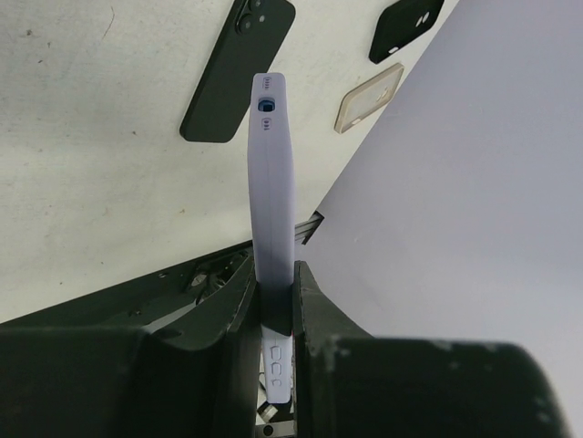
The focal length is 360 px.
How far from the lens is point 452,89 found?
670 mm

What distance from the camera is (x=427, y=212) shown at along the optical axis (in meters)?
0.739

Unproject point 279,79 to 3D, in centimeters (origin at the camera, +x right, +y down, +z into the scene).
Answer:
(-0.3, -4.4, 11.0)

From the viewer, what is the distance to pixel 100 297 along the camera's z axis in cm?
42.2

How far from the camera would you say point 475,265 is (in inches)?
28.06

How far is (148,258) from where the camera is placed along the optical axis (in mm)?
440

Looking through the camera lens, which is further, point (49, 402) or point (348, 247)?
point (348, 247)

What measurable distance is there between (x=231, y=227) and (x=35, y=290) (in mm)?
274

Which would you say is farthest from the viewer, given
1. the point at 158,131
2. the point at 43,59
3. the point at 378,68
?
the point at 378,68

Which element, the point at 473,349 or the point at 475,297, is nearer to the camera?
the point at 473,349

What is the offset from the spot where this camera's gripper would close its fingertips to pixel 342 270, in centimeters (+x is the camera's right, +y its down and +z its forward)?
(13.3, 9.8, 72.4)

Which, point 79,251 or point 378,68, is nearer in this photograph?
point 79,251

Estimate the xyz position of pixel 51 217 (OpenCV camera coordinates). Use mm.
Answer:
(-195, -5, 291)

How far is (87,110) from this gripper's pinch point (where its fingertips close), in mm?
197

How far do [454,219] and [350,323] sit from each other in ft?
2.321

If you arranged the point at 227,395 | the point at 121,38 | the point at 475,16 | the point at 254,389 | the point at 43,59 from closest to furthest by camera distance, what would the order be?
the point at 227,395, the point at 254,389, the point at 43,59, the point at 121,38, the point at 475,16

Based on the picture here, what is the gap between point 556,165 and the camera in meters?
0.611

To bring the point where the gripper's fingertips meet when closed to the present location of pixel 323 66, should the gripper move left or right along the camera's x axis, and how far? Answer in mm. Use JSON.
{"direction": "right", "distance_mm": 47}

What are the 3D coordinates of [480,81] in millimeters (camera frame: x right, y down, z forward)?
(346, -256, 643)

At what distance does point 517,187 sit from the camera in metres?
0.647

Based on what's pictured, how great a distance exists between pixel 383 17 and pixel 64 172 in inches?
16.04

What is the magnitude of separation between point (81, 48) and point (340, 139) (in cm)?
46.5

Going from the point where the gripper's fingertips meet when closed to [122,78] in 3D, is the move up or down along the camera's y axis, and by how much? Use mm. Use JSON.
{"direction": "up", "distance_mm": 120}

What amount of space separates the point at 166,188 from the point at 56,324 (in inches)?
7.81

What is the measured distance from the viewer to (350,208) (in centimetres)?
83.0

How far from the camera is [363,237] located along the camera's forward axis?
0.827m

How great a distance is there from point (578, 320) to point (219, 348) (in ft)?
2.651
